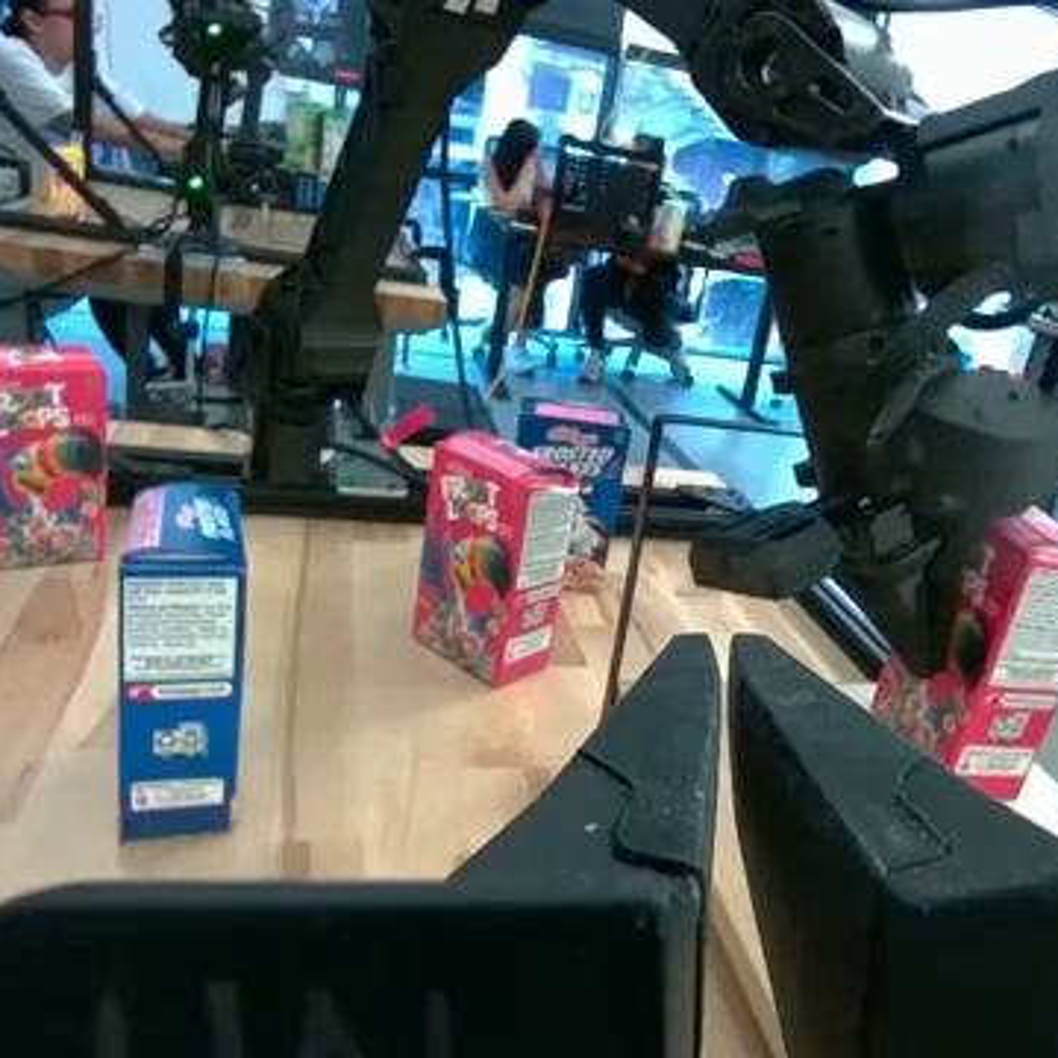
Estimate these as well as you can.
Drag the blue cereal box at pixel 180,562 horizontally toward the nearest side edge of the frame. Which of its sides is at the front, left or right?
left
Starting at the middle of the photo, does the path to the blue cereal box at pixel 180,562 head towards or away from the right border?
away from
